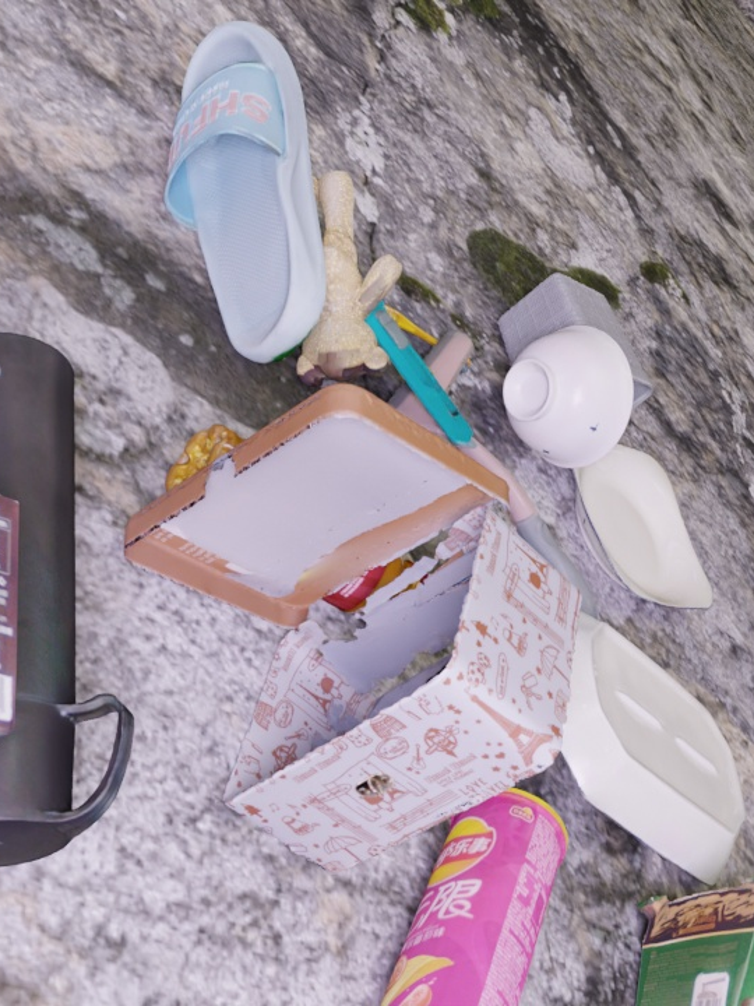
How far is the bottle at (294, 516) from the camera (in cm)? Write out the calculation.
Edges: (163, 528), (462, 483)
True span across the view ~ 18.0 cm
Apparent span = sqrt((462 - 163)**2 + (528 - 483)**2) = 302 px
Focal length ~ 1280 px
Distance from the camera = focal length * true span / apparent span = 1280 * 18.0 / 302 = 76.3 cm
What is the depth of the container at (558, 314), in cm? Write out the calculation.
Edges: (498, 327), (649, 380)
True span across the view ~ 14.2 cm
Apparent span = sqrt((649 - 498)**2 + (380 - 327)**2) = 160 px
Distance from the camera = focal length * true span / apparent span = 1280 * 14.2 / 160 = 113.6 cm
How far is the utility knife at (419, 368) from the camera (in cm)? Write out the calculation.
Edges: (371, 309), (468, 444)
True span across the view ~ 12.1 cm
Apparent span = sqrt((468 - 371)**2 + (444 - 309)**2) = 166 px
Distance from the camera = focal length * true span / apparent span = 1280 * 12.1 / 166 = 93.3 cm
